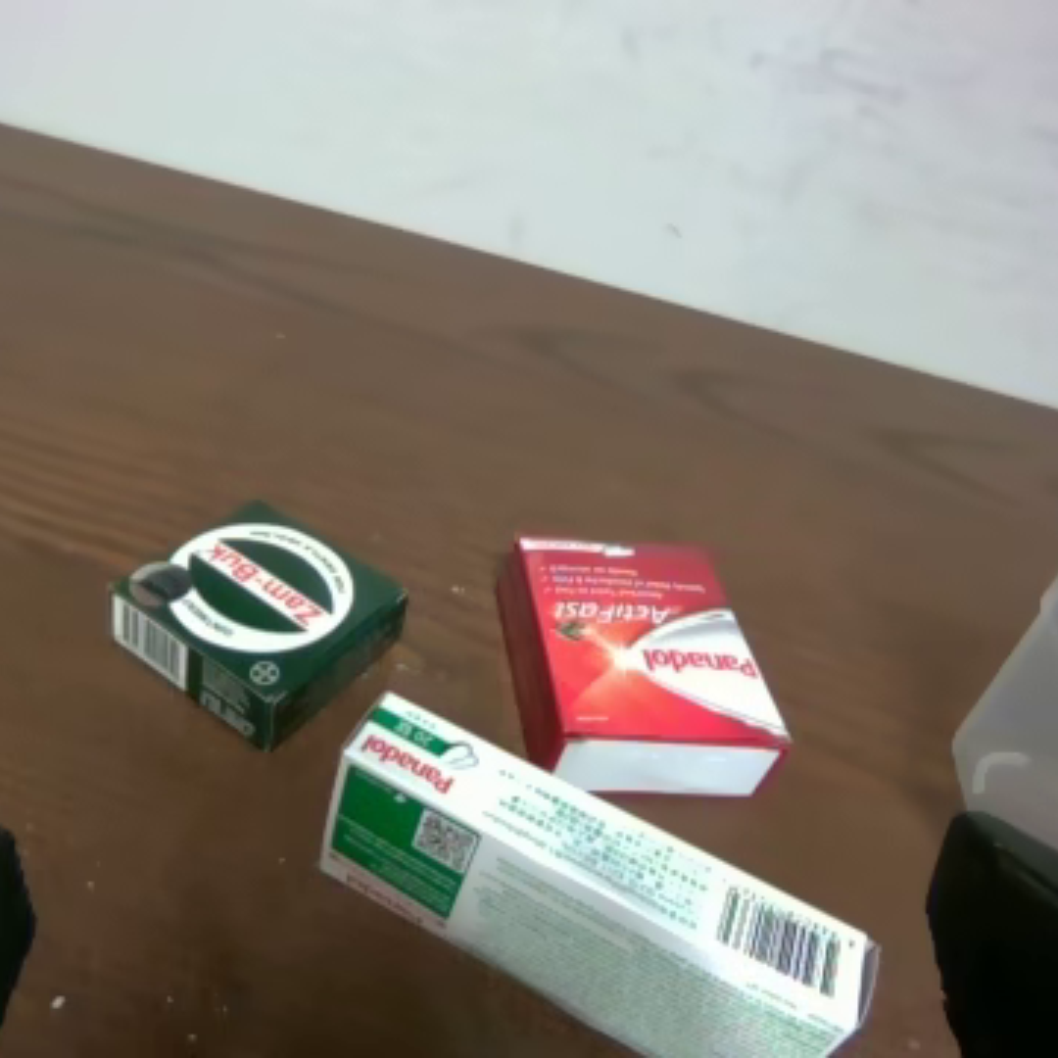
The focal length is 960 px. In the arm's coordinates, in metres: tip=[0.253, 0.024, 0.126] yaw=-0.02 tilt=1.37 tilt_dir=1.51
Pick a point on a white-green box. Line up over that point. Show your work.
White-green box: pixel (595, 877)
Where the gripper would land: below the image
Error right in the image ≈ 0.052 m
Error up in the image ≈ 0.062 m
Image right, in the arm's axes = (cos(yaw), sin(yaw)) = (cos(-0.02), sin(-0.02)) = (1.000, -0.020)
Image up, in the arm's axes = (-sin(yaw), cos(yaw)) = (0.020, 1.000)
Move = error right · image right + error up · image up = 0.052 · (1.000, -0.020) + 0.062 · (0.020, 1.000) = (0.053, 0.061) m
New position = tip + move = (0.253, 0.024) + (0.053, 0.061) = (0.306, 0.085) m
Length of the move = √(0.053² + 0.061²) = 0.081 m
Lined up to begin with (within 0.02 m)? 0.081 ≥ 0.02, so no
